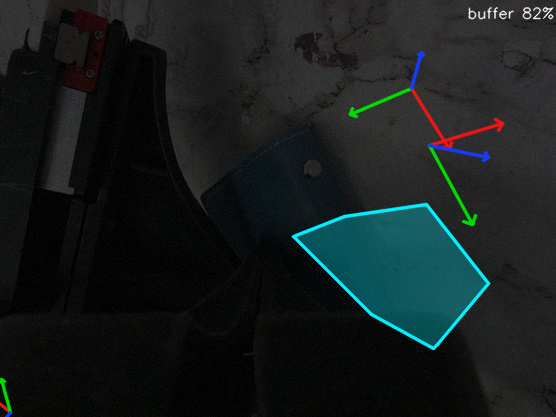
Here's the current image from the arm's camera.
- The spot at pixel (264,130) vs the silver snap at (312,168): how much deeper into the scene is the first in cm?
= 2.7
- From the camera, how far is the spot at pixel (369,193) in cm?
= 11.9
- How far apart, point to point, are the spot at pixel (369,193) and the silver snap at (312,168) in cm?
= 2.2
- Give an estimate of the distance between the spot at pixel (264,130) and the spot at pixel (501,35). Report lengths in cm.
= 8.8
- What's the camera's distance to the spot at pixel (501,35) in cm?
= 7.7
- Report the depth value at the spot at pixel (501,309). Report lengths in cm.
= 10.3
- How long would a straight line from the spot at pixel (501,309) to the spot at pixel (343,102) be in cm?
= 8.1
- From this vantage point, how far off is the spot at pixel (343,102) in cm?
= 11.2
